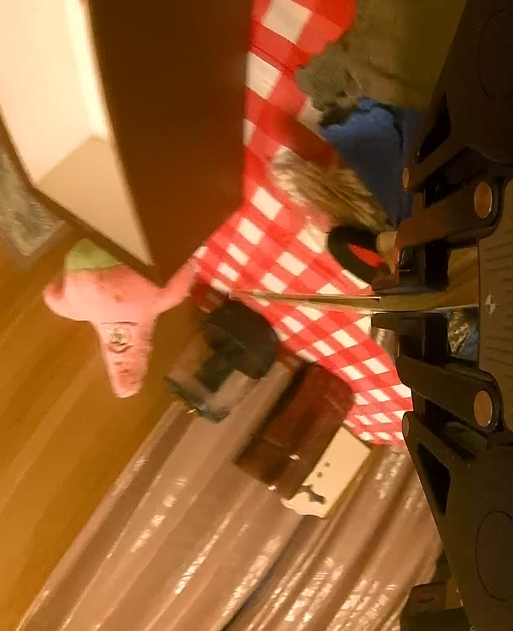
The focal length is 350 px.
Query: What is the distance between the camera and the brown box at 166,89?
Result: Maybe 161mm.
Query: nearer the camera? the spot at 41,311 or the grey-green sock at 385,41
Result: Closer: the grey-green sock at 385,41
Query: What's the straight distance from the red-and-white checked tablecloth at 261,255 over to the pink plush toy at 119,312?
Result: Looks like 221mm.
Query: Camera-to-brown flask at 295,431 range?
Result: Somewhere near 484mm.
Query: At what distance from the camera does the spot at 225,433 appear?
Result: I'd say 1397mm.
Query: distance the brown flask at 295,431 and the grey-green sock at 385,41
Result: ~465mm
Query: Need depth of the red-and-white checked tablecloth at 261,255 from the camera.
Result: Maybe 388mm.
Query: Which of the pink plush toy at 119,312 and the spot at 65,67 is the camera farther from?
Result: The pink plush toy at 119,312 is deeper.
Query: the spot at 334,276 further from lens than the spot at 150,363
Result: Nope.
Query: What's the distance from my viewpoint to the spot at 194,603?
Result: The depth is 1135mm.
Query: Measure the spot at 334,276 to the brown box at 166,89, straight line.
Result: Straight line: 238mm.
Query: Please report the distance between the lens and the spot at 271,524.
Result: Looks like 1335mm.
